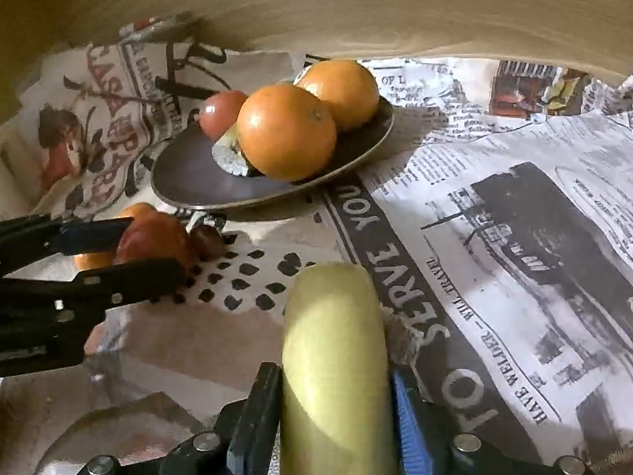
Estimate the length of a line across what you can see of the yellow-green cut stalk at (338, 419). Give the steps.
Physical size ≈ 3.3 cm
Edges: (281, 417), (393, 421)
Size in pixels = √((393 − 281)² + (421 − 417)²) = 112 px
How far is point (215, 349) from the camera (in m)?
0.158
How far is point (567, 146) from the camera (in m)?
0.220
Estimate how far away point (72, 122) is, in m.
0.317
